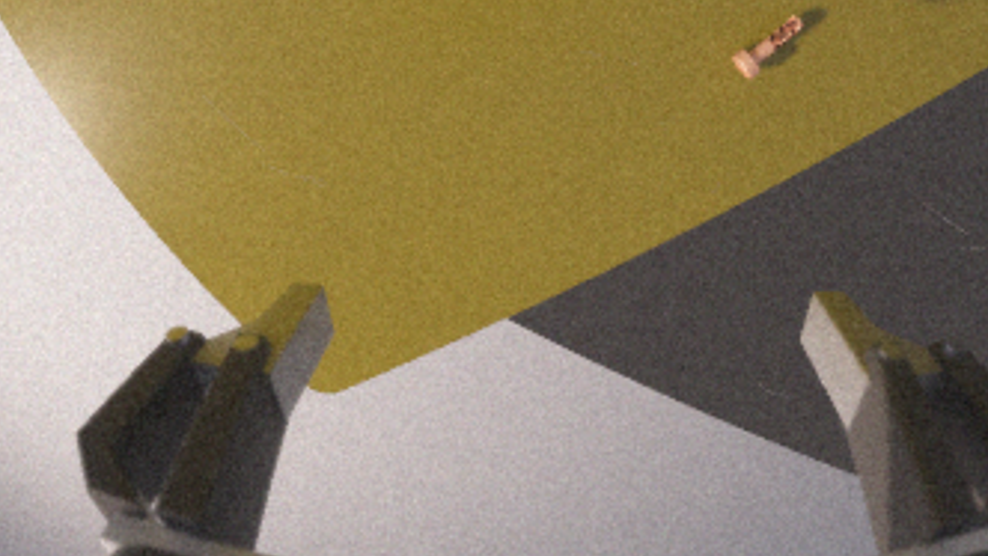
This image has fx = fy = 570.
Query: The bolt at (763, 49) within 10 cm of the fingers' ends? True or false?
Result: false
Query: Pixel (962, 334) within 30 cm of the fingers' ends? True or false?
Result: false
Query: Pixel (921, 227) within 10 cm of the fingers' ends? True or false?
Result: false
